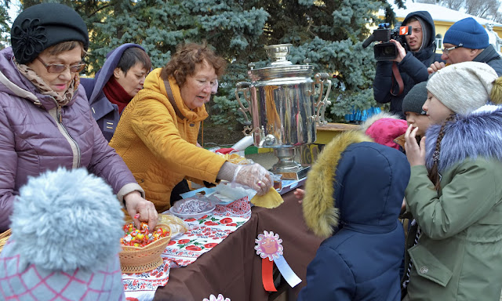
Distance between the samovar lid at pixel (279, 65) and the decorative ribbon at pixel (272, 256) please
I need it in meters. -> 0.85 metres
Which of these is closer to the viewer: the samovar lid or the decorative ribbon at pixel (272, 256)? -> the decorative ribbon
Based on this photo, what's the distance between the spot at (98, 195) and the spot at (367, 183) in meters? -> 0.75 metres
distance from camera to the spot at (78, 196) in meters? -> 1.03 metres
